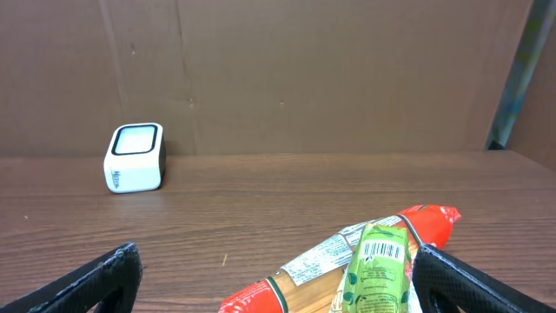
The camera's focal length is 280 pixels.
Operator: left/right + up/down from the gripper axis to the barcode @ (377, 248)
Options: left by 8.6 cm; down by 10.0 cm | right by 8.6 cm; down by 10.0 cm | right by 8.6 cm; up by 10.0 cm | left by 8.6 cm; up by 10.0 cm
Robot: right by 8.6 cm; down by 10.0 cm
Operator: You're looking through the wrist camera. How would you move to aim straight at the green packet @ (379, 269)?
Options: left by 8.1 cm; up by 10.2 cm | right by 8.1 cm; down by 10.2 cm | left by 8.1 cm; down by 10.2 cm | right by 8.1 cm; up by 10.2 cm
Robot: right by 8.1 cm; down by 10.2 cm
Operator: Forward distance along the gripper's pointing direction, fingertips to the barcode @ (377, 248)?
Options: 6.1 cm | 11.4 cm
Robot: 11.4 cm
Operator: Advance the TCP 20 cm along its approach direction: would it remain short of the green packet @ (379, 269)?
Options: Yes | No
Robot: No
